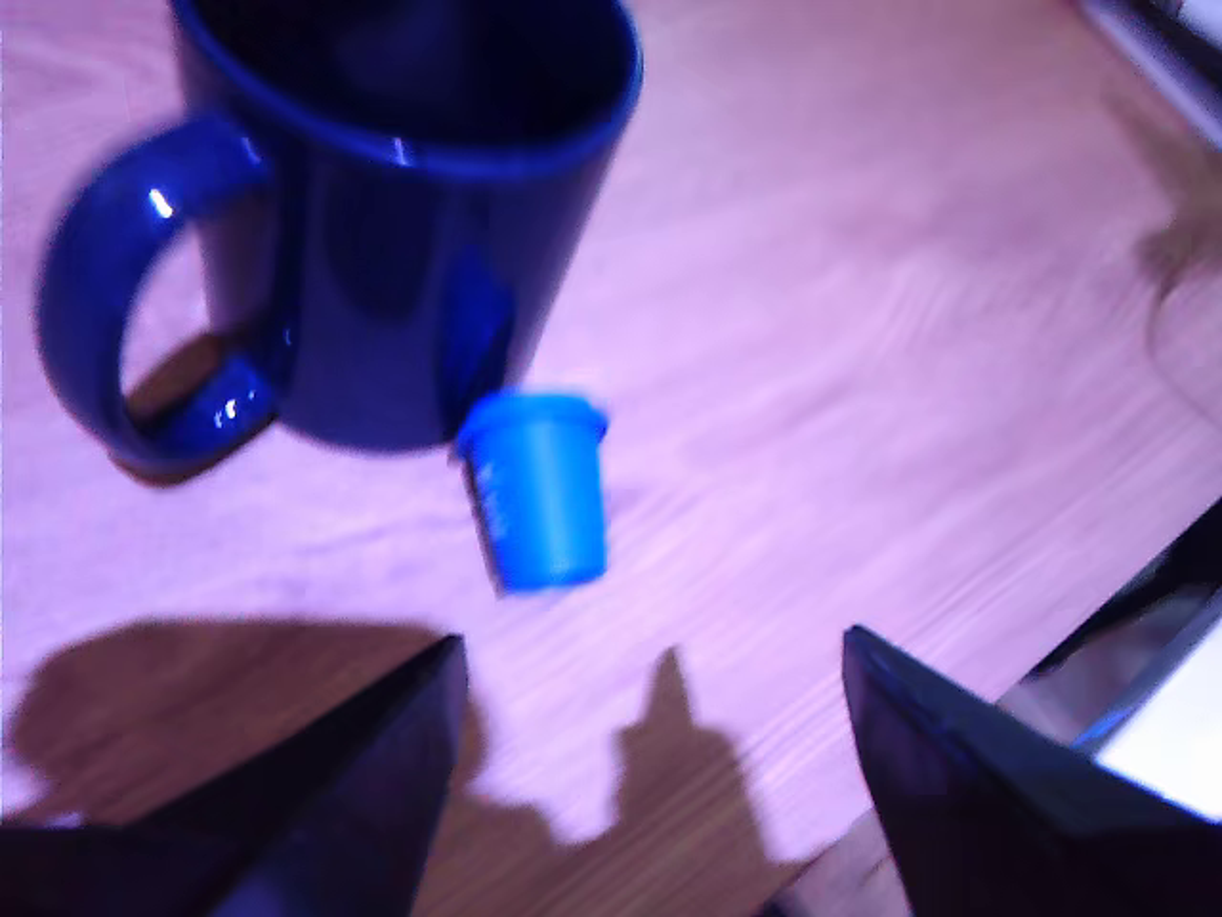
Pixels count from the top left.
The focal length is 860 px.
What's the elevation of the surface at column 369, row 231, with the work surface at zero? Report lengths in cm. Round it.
Its height is 8 cm.

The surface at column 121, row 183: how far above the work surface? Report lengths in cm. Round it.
It's 8 cm up.

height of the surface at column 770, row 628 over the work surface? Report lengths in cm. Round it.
Its height is 0 cm.

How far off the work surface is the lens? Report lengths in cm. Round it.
It's 19 cm up.

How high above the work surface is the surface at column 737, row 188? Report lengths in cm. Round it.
Its height is 0 cm.

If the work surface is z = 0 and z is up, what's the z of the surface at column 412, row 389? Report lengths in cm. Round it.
It's 3 cm up.

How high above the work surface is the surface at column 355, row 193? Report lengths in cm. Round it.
It's 9 cm up.

